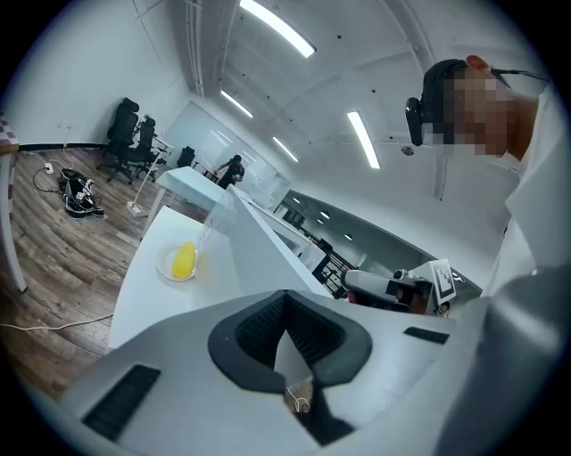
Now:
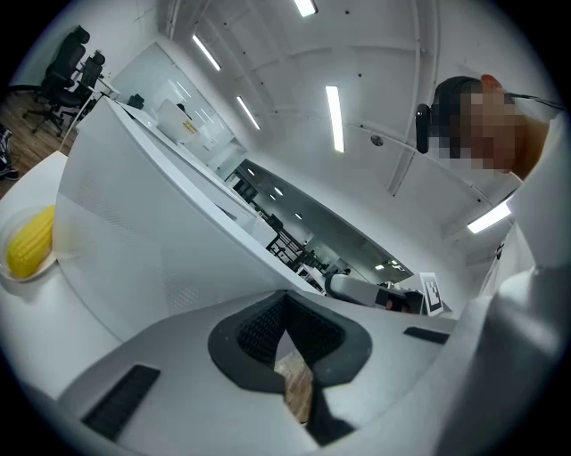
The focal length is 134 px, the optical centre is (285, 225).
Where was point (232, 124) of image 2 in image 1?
[273, 161]
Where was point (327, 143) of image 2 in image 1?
[363, 163]
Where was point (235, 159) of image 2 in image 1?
[281, 191]
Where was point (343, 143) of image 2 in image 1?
[377, 160]
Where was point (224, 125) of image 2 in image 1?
[266, 163]
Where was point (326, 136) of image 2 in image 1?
[360, 156]
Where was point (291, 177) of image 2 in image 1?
[335, 201]
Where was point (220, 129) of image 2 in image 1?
[263, 167]
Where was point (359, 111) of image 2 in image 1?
[384, 125]
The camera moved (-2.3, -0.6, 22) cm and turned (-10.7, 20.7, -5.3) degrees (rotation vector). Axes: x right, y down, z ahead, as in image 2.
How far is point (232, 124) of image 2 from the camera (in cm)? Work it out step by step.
In image 1: (273, 161)
Lens distortion: too large to triangulate
Depth by eye ~ 423.7 cm
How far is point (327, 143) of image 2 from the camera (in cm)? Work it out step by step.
In image 1: (363, 163)
Lens distortion: too large to triangulate
Depth by eye ~ 341.4 cm
